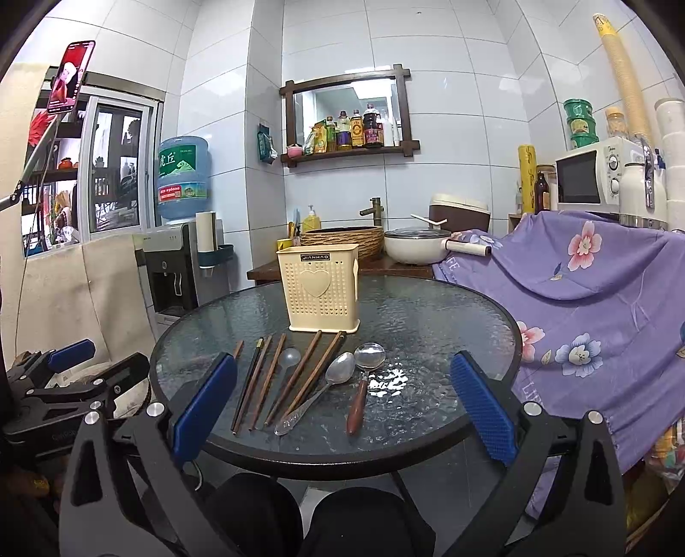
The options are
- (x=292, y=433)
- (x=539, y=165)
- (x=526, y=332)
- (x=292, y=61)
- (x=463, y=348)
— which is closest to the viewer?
(x=292, y=433)

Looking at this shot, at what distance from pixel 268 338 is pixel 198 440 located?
405 mm

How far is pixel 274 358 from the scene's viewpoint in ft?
1.285

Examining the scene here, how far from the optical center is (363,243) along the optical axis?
3.504ft

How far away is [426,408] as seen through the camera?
0.265m

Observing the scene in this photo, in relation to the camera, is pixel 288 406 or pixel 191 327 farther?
pixel 191 327

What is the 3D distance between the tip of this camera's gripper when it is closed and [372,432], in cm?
16.8

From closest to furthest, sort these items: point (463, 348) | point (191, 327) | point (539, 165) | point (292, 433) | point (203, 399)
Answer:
point (203, 399)
point (292, 433)
point (463, 348)
point (191, 327)
point (539, 165)

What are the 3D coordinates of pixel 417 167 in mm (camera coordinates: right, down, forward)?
(399, -585, 1289)

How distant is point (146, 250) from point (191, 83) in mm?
1015

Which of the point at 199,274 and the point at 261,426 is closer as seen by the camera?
the point at 261,426

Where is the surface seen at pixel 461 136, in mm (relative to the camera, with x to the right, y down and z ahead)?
(647, -761, 1182)

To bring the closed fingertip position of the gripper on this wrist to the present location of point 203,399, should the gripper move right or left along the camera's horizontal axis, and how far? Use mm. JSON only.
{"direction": "left", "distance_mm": 51}

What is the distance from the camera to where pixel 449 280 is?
90.5cm

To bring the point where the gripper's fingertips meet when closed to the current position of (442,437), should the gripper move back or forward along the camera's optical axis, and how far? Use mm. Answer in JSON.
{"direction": "forward", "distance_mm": 84}

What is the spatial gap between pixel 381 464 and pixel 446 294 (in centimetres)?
52.1

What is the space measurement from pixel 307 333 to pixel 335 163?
1160 millimetres

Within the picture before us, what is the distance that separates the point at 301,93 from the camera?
1.318 m

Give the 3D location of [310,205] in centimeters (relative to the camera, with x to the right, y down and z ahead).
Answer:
(-18.7, -41.2, 147.5)

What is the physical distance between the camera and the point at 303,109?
1.348 m

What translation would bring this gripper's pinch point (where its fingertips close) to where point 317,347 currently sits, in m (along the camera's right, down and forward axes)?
(-0.044, 0.083, 0.306)

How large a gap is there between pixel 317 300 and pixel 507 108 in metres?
1.521

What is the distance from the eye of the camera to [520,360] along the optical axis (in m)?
0.316

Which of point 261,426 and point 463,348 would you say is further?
point 463,348

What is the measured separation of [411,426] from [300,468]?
0.121 meters

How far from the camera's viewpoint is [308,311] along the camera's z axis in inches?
19.20

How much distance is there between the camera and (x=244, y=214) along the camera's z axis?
45.05 inches
